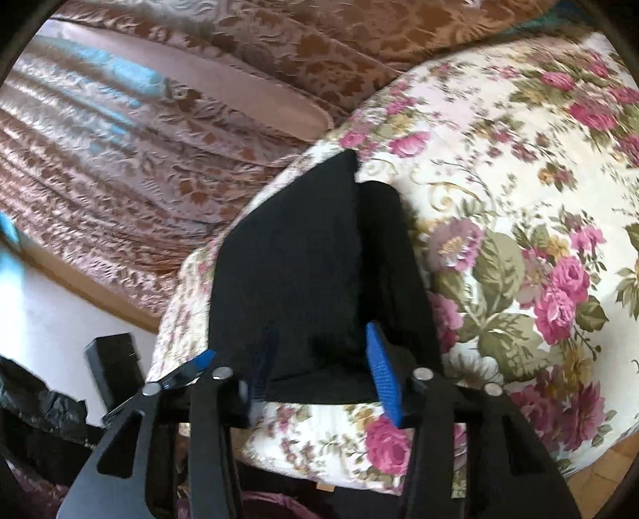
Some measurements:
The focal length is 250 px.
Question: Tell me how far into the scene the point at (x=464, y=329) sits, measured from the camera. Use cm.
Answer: 14.2 cm

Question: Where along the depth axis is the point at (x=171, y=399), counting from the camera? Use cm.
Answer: 6.4 cm

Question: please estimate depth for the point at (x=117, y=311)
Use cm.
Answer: 143.0 cm

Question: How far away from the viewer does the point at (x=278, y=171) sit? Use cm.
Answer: 59.8 cm

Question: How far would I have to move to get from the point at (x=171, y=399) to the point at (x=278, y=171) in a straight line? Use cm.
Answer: 61.4 cm

